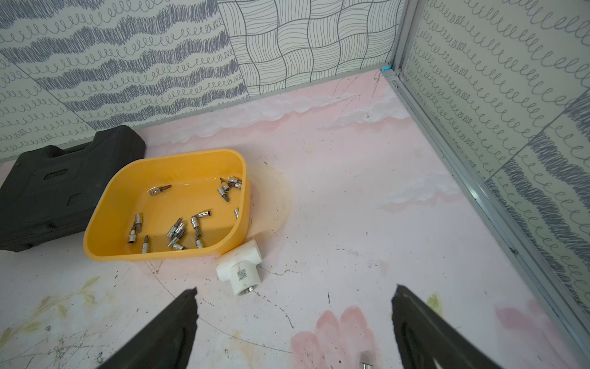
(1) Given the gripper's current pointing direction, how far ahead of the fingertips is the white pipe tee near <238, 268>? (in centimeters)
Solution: around 14 centimeters
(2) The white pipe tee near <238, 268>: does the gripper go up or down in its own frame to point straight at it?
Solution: down
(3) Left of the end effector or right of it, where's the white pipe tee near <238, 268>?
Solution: left
